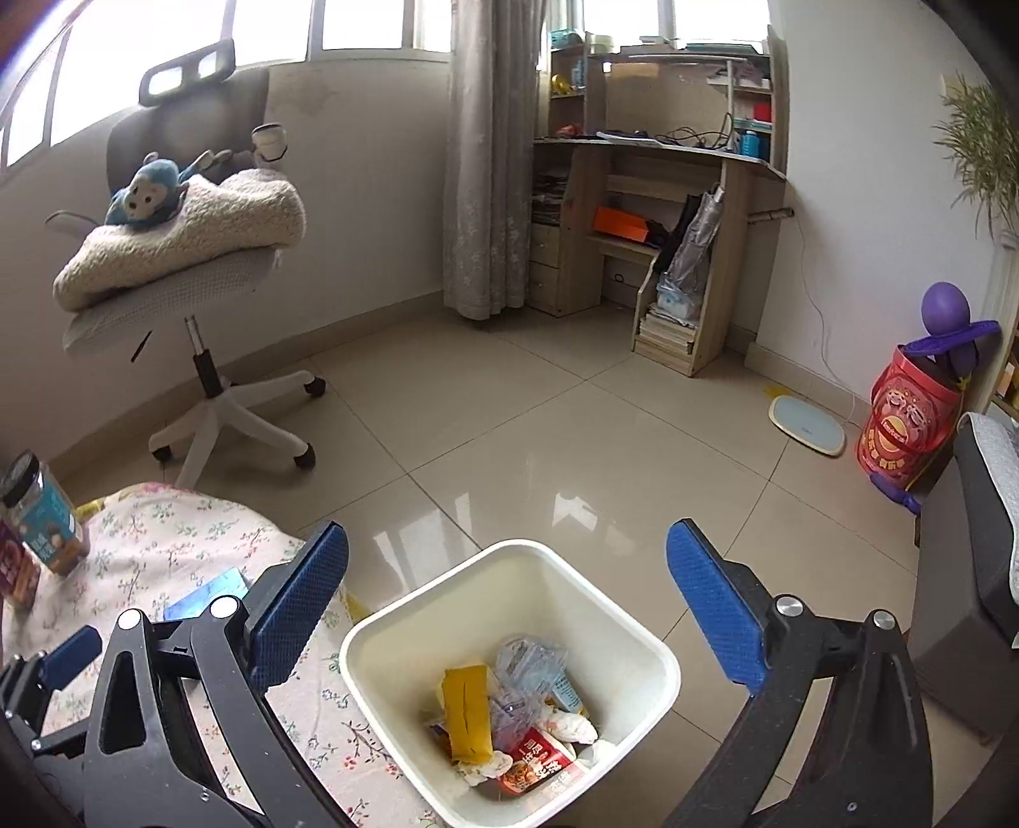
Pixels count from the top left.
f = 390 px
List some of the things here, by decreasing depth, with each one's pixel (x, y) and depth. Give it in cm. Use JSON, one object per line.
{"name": "wooden desk", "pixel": [567, 269], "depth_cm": 145.3}
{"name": "clear plastic packaging", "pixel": [681, 288], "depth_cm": 106.2}
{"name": "white bathroom scale", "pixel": [804, 421], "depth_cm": 95.0}
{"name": "plastic jar", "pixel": [749, 142], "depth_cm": 86.0}
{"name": "clear plastic packaging", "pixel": [527, 669], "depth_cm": 36.3}
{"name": "white trash bin", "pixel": [393, 662], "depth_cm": 31.6}
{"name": "blue packet", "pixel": [232, 582], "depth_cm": 26.3}

